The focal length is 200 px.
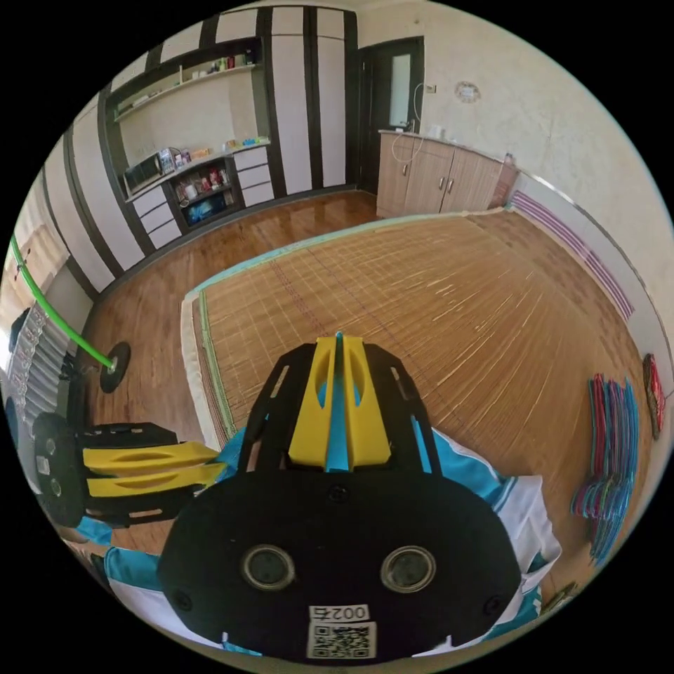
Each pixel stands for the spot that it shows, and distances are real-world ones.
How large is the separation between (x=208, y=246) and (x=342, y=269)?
85.08 inches

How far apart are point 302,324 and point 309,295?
0.267 feet

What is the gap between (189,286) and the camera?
4.658ft

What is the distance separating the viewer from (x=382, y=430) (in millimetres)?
67

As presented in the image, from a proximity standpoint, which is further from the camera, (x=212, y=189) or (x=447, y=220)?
(x=212, y=189)

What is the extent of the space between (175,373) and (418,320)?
53.22 inches

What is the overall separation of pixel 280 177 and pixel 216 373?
2.846m

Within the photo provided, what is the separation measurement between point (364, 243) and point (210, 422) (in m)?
0.583

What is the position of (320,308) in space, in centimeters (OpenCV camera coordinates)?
(-3.8, -6.5, 39.5)

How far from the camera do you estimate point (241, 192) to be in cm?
190.9

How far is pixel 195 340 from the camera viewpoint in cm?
35.6

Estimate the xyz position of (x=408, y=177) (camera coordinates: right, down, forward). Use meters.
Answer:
(0.659, -1.531, 1.414)

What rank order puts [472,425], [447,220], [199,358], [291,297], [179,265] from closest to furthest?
[472,425], [199,358], [291,297], [447,220], [179,265]

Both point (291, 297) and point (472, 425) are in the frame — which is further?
point (291, 297)

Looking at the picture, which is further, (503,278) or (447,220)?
(447,220)

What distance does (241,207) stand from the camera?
205.8 cm

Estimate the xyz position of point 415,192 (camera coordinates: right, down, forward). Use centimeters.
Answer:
(71.6, -138.5, 146.1)

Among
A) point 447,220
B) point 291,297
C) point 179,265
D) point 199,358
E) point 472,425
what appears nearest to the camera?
point 472,425

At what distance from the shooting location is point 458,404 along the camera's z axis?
0.284 metres

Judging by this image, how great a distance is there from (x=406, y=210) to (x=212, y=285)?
6.456 feet

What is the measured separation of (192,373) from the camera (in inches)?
12.40

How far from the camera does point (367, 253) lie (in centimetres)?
51.0

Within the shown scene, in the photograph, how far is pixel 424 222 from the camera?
2.181 feet
